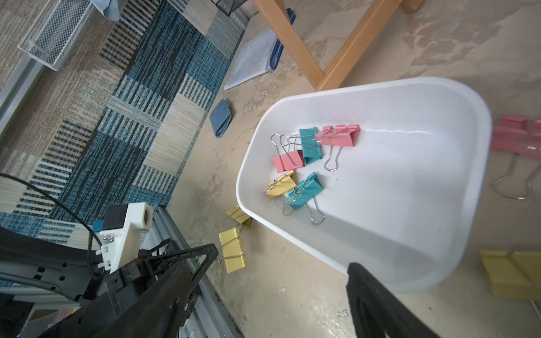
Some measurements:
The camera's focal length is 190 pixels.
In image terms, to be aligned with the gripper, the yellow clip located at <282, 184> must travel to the left.
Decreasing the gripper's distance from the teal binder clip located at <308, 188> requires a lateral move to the right.
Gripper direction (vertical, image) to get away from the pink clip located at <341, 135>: down.
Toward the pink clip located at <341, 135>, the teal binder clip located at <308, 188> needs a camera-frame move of 0.039 meters right, 0.065 meters up and 0.011 meters back.
